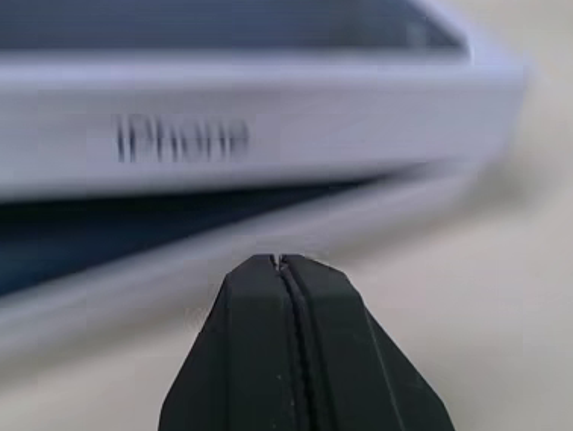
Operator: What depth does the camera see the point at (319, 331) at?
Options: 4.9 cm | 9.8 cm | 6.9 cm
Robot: 6.9 cm
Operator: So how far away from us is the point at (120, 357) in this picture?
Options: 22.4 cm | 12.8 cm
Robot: 12.8 cm
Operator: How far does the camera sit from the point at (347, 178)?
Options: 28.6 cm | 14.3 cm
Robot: 14.3 cm
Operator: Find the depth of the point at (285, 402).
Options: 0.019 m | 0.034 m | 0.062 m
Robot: 0.062 m
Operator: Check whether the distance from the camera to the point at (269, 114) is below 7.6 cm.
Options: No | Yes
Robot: No
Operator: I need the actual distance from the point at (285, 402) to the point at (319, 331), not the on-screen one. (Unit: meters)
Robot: 0.010 m
